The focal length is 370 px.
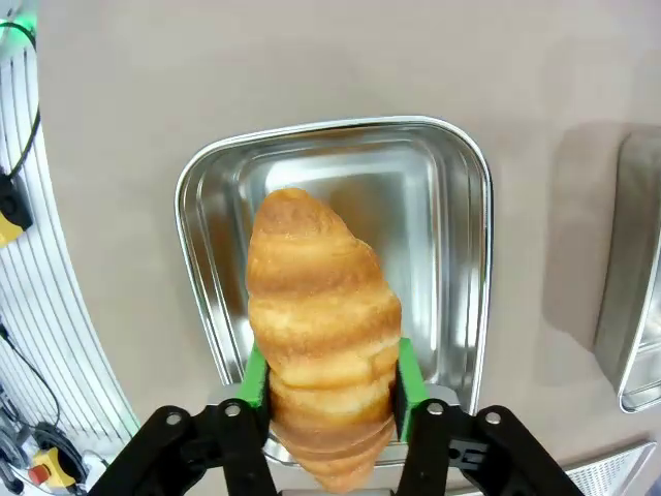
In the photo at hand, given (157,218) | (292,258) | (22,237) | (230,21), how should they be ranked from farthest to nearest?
(22,237) → (157,218) → (230,21) → (292,258)

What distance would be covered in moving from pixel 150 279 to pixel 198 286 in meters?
0.092

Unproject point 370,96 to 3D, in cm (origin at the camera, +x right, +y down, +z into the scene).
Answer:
(2.0, -8.0, 17.7)

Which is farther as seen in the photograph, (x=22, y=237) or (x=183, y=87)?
(x=22, y=237)

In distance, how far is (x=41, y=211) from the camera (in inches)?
14.22

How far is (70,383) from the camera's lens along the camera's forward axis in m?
0.465

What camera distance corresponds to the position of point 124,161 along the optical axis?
19.7 centimetres

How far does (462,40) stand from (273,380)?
17.9 cm

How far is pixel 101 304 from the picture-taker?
0.235 m

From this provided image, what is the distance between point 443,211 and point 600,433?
0.897 feet

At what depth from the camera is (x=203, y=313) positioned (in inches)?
6.27

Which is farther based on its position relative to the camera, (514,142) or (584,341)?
(584,341)

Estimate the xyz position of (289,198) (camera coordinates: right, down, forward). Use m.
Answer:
(-0.013, -0.018, 0.116)

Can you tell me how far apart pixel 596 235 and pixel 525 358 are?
95 millimetres

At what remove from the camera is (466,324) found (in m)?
0.177

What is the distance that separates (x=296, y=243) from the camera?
0.112 metres

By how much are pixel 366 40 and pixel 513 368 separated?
0.223 m

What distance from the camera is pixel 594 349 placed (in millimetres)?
218

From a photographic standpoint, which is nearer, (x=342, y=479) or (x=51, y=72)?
(x=342, y=479)

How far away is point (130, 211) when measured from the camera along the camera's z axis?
208 millimetres

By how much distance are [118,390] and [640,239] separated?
596mm

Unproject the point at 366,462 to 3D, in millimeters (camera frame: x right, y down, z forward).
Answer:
(13, 80, 129)

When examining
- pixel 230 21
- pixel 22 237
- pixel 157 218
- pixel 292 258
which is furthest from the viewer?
pixel 22 237
